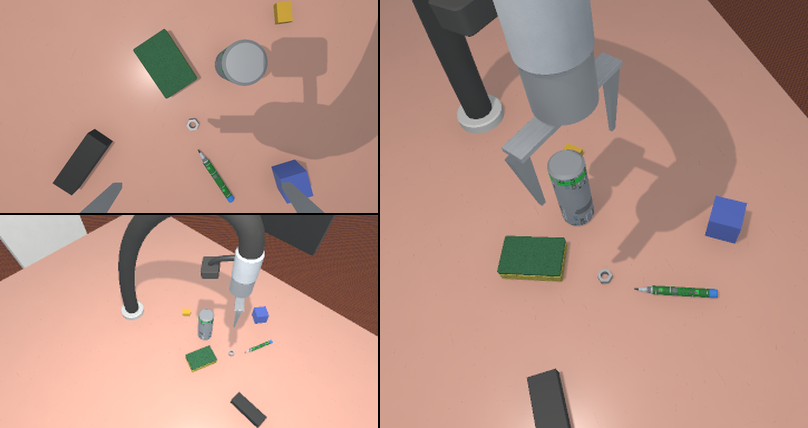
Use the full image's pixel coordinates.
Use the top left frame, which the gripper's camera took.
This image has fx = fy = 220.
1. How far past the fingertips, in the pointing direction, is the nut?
In the gripper's forward direction, the gap from the tips to the nut measures 23.5 centimetres.
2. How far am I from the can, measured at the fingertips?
The can is located 14.5 centimetres from the end effector's fingertips.
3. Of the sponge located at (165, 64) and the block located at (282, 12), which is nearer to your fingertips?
Among the sponge located at (165, 64) and the block located at (282, 12), the end effector's fingertips are closer to the sponge.
